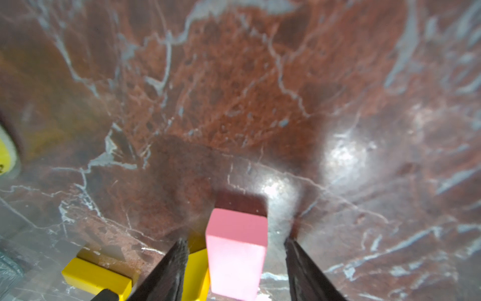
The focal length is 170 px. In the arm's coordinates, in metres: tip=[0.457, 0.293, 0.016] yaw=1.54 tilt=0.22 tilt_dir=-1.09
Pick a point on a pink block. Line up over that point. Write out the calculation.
Pink block: pixel (236, 232)
Spot straight below the gripper: (236, 246)
Offset right in the image ≈ 0.000 m
Offset up in the image ≈ 0.020 m
Image right, in the arm's axes = (cos(yaw), sin(yaw)) = (cos(1.54), sin(1.54)) = (0.031, 1.000)
Image up, in the arm's axes = (-sin(yaw), cos(yaw)) = (-1.000, 0.031)
Move = offset right * image right + offset up * image up = 0.000 * (0.031, 1.000) + 0.020 * (-1.000, 0.031) = (-0.020, 0.001) m
New position = tip + move = (0.457, 0.293) + (-0.020, 0.001) = (0.437, 0.294) m
Length of the move = sqrt((-0.020)^2 + 0.001^2) = 0.02002 m
Lined up before moving (within 0.02 m)? 0.02002 >= 0.02, so no
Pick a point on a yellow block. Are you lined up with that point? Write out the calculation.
Yellow block: pixel (84, 275)
Spot straight below the gripper: (236, 246)
Offset right in the image ≈ -0.144 m
Offset up in the image ≈ -0.083 m
Image right, in the arm's axes = (cos(yaw), sin(yaw)) = (cos(1.54), sin(1.54)) = (0.031, 1.000)
Image up, in the arm's axes = (-sin(yaw), cos(yaw)) = (-1.000, 0.031)
Move = offset right * image right + offset up * image up = -0.144 * (0.031, 1.000) + (-0.083) * (-1.000, 0.031) = (0.079, -0.147) m
New position = tip + move = (0.457, 0.293) + (0.079, -0.147) = (0.536, 0.146) m
Length of the move = sqrt(0.079^2 + (-0.147)^2) = 0.167 m
Lined up (within 0.02 m)? 0.167 >= 0.02, so no
